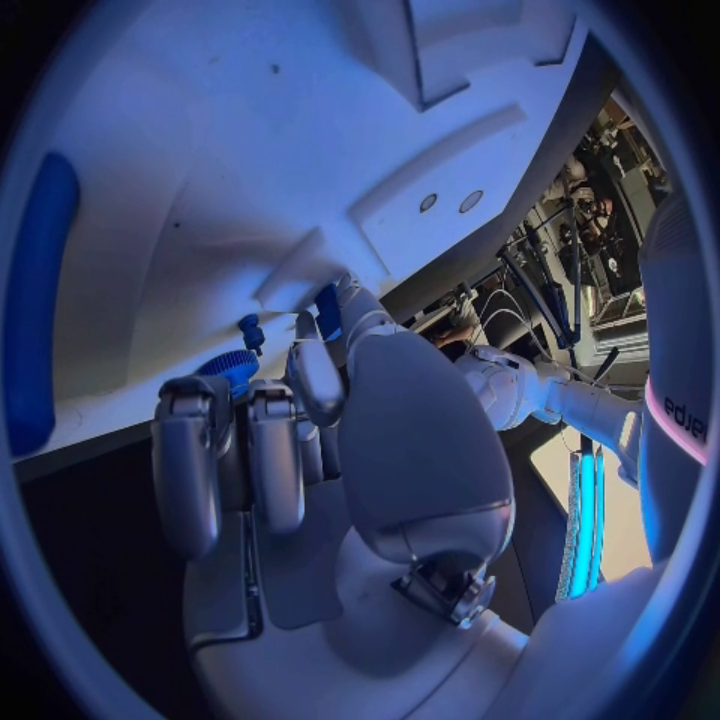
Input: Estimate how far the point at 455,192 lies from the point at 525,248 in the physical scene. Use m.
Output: Roughly 0.809 m.
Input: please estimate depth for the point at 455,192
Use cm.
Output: Roughly 10.1 cm.
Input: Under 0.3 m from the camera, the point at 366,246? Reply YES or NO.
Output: YES.
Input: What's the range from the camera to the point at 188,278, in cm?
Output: Roughly 6.5 cm.
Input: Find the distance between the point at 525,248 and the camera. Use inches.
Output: Roughly 22.5 in.
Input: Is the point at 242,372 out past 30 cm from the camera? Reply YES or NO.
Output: NO.
